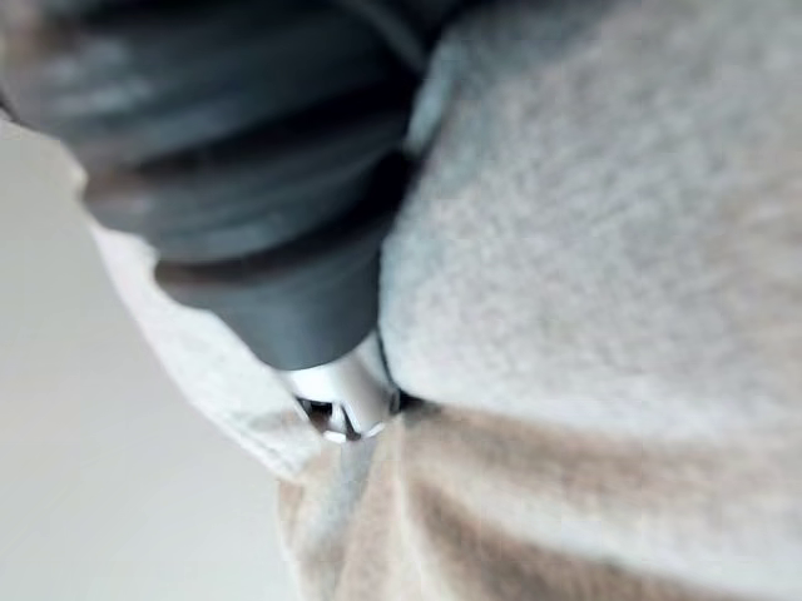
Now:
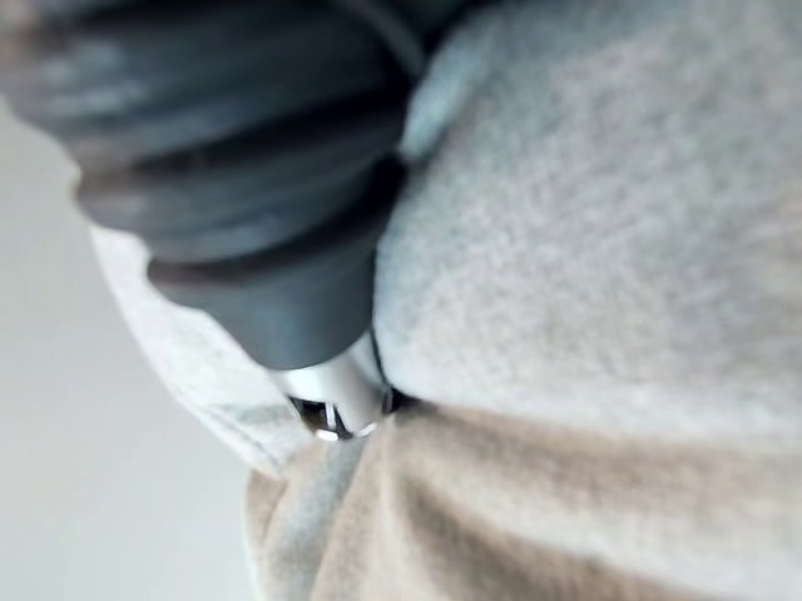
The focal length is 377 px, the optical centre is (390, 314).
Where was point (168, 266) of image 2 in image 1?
on the gripper
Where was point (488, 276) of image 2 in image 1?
moved
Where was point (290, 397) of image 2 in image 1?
on the gripper
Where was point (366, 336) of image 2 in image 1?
moved
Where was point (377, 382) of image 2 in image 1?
moved
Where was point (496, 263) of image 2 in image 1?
moved
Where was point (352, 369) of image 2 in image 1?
moved
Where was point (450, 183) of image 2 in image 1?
moved
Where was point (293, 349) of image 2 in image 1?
moved
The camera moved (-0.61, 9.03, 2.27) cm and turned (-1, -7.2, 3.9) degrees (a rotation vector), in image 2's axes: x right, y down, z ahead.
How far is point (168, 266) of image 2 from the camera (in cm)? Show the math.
In image 1: it moves with the camera, so can't triangulate
Estimated depth ≈ 6.0 cm
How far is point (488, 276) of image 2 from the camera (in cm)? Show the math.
In image 1: it moved, so can't triangulate
Estimated depth ≈ 6.1 cm
